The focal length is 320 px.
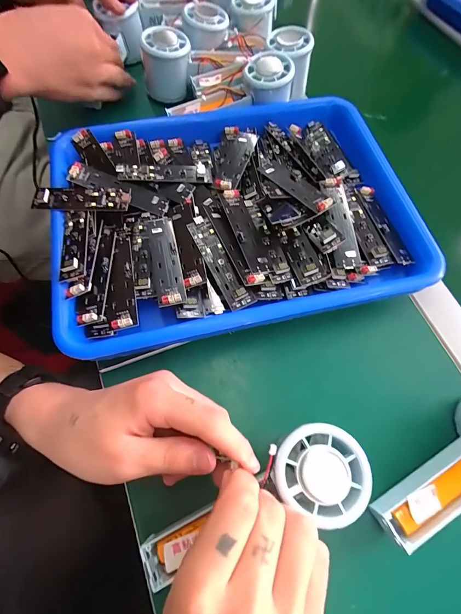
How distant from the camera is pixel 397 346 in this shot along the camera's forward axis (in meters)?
0.288

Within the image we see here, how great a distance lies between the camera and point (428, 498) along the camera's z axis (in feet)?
0.699

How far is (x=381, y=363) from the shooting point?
28.8cm

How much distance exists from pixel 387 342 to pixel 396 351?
0.011 metres

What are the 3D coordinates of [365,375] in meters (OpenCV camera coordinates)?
(0.122, 0.062, 0.286)

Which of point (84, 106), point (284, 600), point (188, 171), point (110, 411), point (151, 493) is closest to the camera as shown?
point (284, 600)

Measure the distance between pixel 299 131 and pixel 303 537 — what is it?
38.1cm

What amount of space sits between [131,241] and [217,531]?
9.29 inches

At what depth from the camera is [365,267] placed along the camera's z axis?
283mm

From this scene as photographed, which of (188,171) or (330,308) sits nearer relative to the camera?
(330,308)

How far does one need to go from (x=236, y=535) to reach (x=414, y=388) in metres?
0.209

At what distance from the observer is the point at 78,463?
0.197 meters

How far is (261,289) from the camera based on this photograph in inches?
10.71

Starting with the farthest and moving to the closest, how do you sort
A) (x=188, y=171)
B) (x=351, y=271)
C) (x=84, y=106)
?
(x=84, y=106), (x=188, y=171), (x=351, y=271)

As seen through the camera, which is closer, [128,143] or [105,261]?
[105,261]

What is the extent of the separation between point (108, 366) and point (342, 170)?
1.007ft

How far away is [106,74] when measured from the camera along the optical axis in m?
0.374

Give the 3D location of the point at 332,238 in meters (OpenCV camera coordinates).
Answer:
(0.090, -0.061, 0.279)

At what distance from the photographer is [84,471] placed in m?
0.198

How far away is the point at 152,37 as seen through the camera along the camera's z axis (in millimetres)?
381

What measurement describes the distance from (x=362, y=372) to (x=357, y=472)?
109mm

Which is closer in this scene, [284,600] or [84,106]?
[284,600]

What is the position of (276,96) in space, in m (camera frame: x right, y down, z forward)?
(0.053, -0.243, 0.364)
